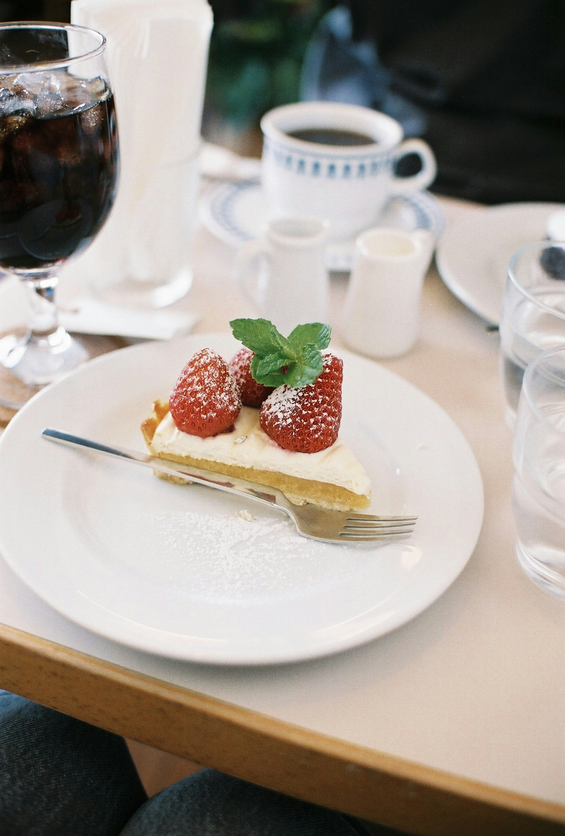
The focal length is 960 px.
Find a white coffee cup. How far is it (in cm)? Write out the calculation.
Position in the image: (336, 165)
Edge pixels: (261, 160), (435, 174)
Apparent size = sqrt((435 - 261)^2 + (174 - 160)^2) = 175 px
Physical size: about 10.6 cm
Depth = focal length * physical size / apparent size = 960 * 10.6 / 175 = 58.1 cm
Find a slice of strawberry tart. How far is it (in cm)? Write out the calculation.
Position in the image: (265, 416)
Edge pixels: (177, 381), (367, 476)
Apparent size = sqrt((367 - 177)^2 + (476 - 381)^2) = 212 px
Physical size: about 9.6 cm
Depth = focal length * physical size / apparent size = 960 * 9.6 / 212 = 43.5 cm
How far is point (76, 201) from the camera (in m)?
0.451
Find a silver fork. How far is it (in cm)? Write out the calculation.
Position in the image: (268, 496)
Edge pixels: (42, 433), (408, 536)
Apparent size = sqrt((408 - 42)^2 + (536 - 433)^2) = 380 px
Physical size: about 16.5 cm
Depth = focal length * physical size / apparent size = 960 * 16.5 / 380 = 41.7 cm
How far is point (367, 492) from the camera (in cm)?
42.4
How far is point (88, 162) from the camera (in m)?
0.447
